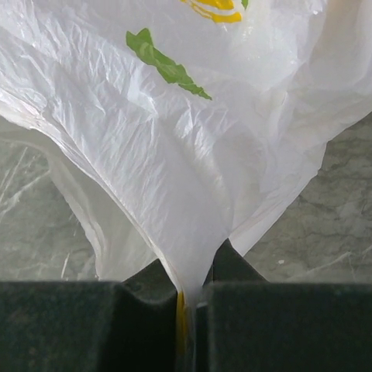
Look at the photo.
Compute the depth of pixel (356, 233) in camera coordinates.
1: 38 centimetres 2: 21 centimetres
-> 2
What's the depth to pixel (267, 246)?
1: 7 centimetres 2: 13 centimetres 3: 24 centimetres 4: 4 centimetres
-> 3
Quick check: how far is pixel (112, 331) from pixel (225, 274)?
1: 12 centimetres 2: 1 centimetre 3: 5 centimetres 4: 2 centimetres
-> 3
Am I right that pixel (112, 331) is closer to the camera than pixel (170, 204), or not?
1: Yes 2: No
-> 1
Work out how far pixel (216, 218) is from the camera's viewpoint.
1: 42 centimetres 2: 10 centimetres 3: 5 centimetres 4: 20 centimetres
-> 2
